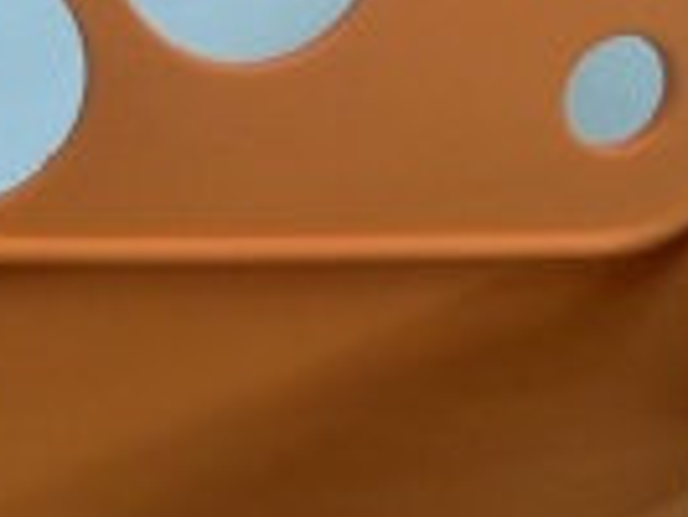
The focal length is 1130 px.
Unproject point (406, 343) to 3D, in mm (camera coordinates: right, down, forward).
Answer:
(4, 6, 85)

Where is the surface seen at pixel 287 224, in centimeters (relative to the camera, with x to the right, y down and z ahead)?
(-0.4, -0.2, 7.8)

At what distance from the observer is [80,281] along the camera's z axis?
0.076 metres

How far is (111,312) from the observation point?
3.05 inches

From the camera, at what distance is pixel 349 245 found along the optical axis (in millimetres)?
80

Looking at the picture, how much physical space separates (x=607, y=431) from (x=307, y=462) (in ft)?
0.078

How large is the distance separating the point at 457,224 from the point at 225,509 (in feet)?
0.090

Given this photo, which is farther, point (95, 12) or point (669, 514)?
point (669, 514)

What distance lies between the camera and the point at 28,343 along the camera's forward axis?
0.252 feet

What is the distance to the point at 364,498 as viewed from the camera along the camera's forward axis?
90mm

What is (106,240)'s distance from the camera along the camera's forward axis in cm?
7.5

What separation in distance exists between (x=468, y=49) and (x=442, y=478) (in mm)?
34

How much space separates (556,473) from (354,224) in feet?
0.093

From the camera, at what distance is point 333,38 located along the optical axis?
2.91 inches

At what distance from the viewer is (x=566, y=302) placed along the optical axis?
8.8cm

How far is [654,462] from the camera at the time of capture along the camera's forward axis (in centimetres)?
9.7

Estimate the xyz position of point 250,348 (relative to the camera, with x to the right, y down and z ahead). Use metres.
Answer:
(-0.007, 0.006, 0.082)

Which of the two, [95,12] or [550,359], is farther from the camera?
[550,359]
